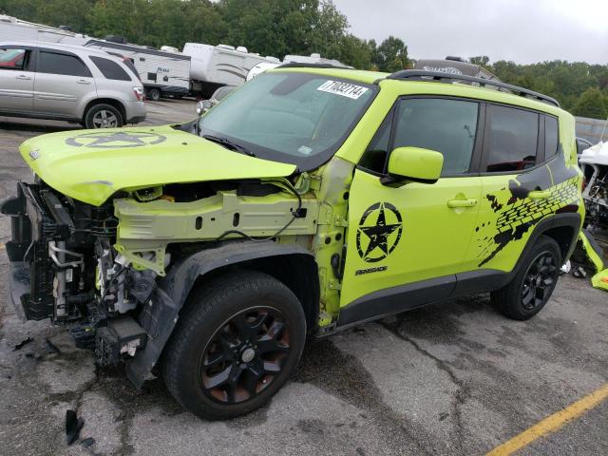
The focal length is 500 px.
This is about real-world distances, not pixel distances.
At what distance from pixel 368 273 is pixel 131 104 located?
9.37 metres

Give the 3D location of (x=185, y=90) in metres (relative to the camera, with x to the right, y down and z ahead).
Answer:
(-5.85, -6.80, 24.64)

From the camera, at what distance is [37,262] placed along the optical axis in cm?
241

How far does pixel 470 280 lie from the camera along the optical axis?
3781 millimetres

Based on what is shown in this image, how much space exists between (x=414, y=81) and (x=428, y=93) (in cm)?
13

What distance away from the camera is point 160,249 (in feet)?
7.80

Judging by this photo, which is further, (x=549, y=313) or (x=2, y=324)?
(x=549, y=313)

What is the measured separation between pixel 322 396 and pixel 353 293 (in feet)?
2.16

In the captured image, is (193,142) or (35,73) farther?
(35,73)

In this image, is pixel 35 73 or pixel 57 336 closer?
pixel 57 336

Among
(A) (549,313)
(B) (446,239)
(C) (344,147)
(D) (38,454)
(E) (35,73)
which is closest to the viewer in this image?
(D) (38,454)

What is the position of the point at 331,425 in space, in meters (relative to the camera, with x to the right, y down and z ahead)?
(0.15, 1.10, 2.78)

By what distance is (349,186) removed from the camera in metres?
2.80

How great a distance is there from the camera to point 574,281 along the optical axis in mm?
6195

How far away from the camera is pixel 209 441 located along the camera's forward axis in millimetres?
2527

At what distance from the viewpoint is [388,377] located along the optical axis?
3.34 meters

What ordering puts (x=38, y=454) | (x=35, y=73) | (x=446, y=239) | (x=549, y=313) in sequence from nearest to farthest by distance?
1. (x=38, y=454)
2. (x=446, y=239)
3. (x=549, y=313)
4. (x=35, y=73)

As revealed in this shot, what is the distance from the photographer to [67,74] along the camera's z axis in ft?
33.4

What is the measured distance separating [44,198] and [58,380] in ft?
3.37

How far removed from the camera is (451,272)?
3613mm

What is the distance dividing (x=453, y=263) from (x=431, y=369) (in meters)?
0.77

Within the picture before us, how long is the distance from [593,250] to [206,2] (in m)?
65.0

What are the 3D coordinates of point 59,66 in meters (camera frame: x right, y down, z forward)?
(-4.97, -3.27, 10.11)
